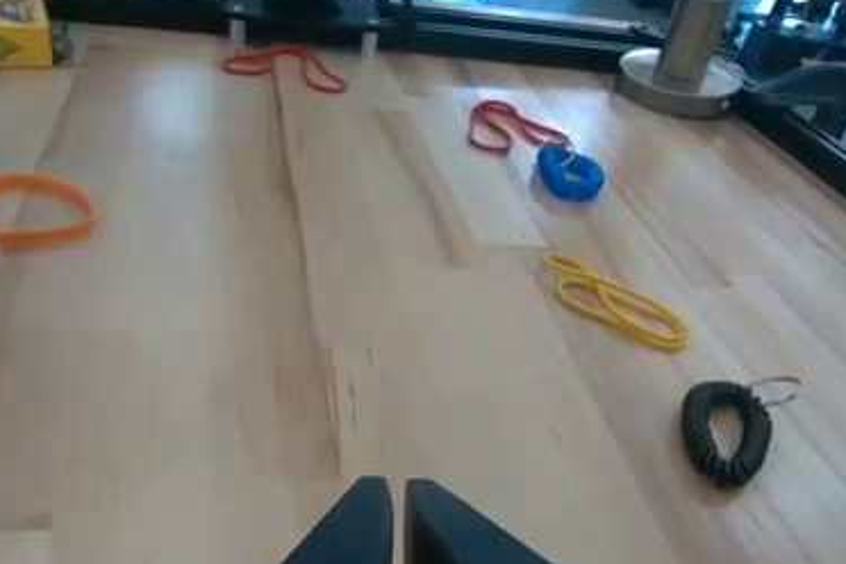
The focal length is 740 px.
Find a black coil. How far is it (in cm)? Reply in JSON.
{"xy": [715, 396], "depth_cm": 30.4}
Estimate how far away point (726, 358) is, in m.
0.339
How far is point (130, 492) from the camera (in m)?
0.237
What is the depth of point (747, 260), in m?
0.414
